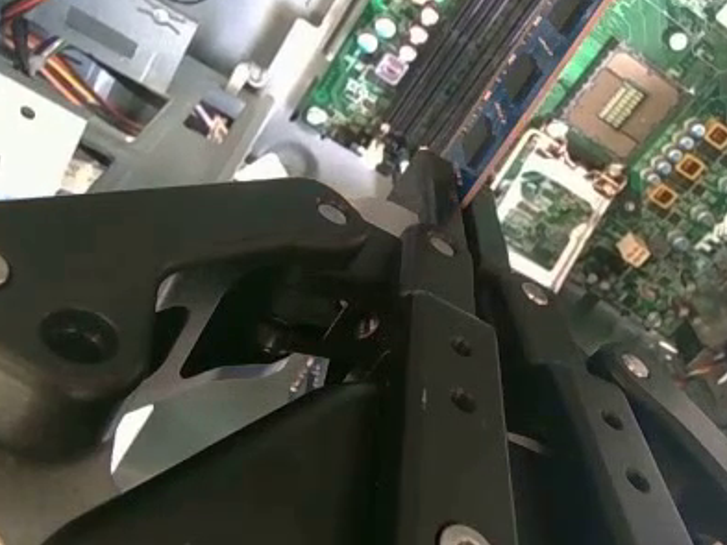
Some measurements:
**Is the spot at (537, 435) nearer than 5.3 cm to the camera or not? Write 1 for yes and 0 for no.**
0

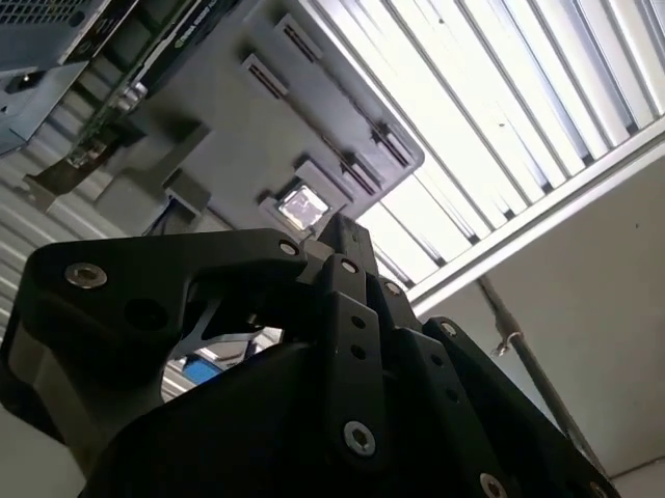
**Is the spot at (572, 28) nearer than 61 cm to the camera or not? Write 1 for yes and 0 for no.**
1

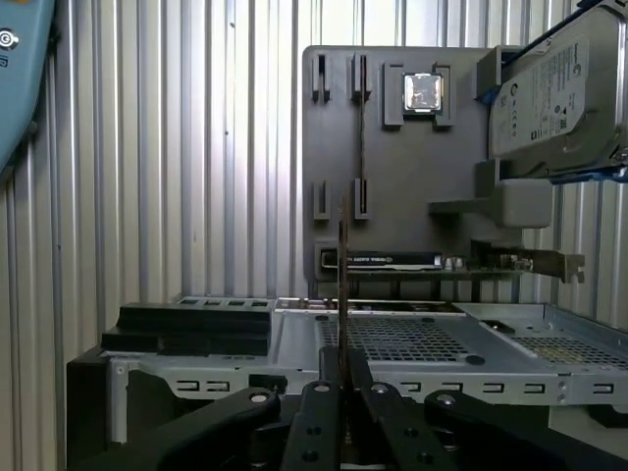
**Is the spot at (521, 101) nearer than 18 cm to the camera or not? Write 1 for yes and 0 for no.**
0

